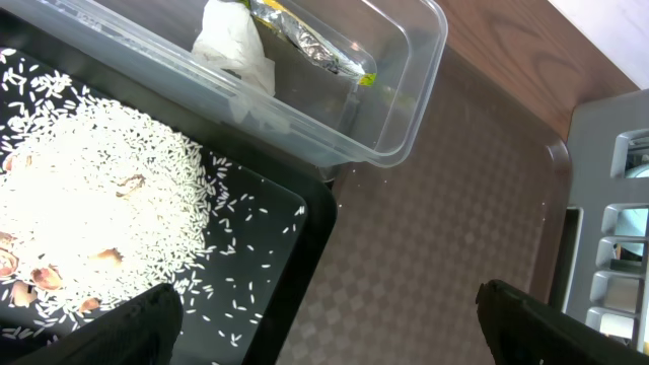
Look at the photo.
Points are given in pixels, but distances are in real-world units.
the spot at pixel <151, 87> → the spot at pixel <404, 294> length	28.4 centimetres
camera-to-spot at pixel <453, 150> distance	36.6 centimetres
the spot at pixel <305, 271> camera distance	28.1 centimetres
